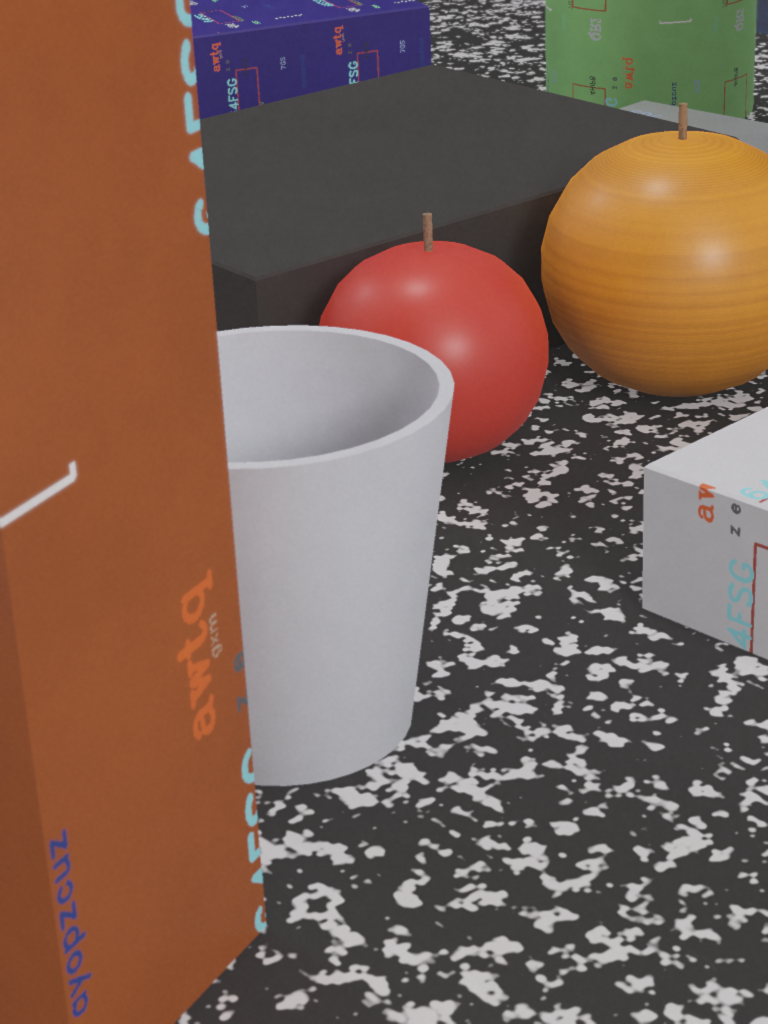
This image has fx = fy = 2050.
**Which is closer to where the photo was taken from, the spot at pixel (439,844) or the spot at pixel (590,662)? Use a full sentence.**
Of the spot at pixel (439,844) and the spot at pixel (590,662), the camera is closer to the spot at pixel (439,844).

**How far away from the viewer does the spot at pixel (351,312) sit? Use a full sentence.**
From the look of it, the spot at pixel (351,312) is 547 mm from the camera.

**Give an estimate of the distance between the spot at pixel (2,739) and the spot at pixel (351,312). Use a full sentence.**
A string stretched from the spot at pixel (2,739) to the spot at pixel (351,312) would measure 256 mm.

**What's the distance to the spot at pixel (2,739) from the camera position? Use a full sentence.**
From the viewpoint of this photo, the spot at pixel (2,739) is 312 mm away.

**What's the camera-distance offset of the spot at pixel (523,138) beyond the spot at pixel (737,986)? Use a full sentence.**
The spot at pixel (523,138) is farther from the camera than the spot at pixel (737,986) by 317 mm.

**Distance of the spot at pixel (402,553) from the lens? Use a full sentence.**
The distance from the camera to the spot at pixel (402,553) comes out to 413 mm.

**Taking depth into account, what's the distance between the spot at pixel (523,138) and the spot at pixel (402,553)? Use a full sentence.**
Between the spot at pixel (523,138) and the spot at pixel (402,553), the distance is 303 mm.

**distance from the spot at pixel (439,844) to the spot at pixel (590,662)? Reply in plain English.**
Straight-line distance, the spot at pixel (439,844) to the spot at pixel (590,662): 79 mm.

